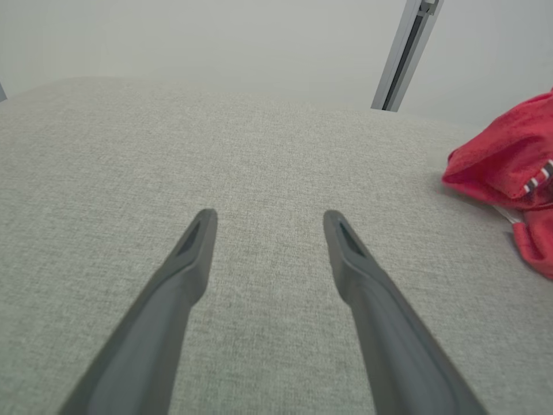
[request] Quick sanity check: the garment located at 551,189 more than 4 inches out from the camera?
[reply] Yes
[request] Along the viewing direction, how far away is the point at 208,112? Reply in plain English.
[reply] The depth is 12.4 inches.
[request] Estimate the distance from the camera to the point at 167,280. Reply in plain English.
[reply] Estimated at 2.9 inches.
[request] Determine whether the point at 201,248 is located at a distance greater than 1.8 inches from the camera.
[reply] Yes
